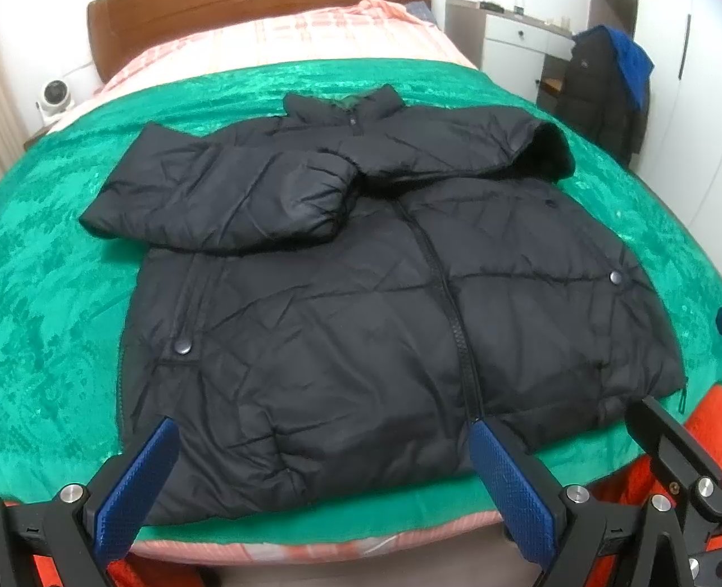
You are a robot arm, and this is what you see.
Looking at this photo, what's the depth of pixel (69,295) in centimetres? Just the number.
29.7
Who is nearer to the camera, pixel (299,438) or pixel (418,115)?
pixel (299,438)
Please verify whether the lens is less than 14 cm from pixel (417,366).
no
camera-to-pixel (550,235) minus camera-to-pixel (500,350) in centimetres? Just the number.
8.2
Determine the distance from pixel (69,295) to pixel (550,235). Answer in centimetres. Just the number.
52.8
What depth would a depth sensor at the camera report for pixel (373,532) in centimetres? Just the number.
19.9
